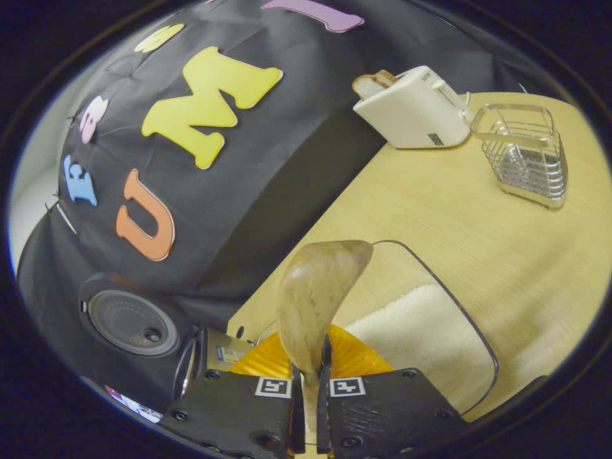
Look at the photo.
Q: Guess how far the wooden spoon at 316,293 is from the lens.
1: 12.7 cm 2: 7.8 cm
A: 2
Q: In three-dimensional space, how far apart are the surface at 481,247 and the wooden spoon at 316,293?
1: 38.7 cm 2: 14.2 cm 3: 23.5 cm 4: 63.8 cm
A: 3
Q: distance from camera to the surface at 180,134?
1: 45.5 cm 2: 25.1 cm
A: 1
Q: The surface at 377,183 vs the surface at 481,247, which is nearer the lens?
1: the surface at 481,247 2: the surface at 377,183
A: 1
